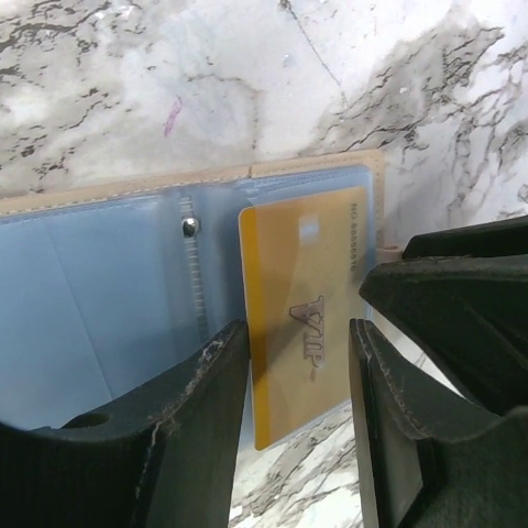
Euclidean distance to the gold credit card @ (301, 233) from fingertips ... 30 mm
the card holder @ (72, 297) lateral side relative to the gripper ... left
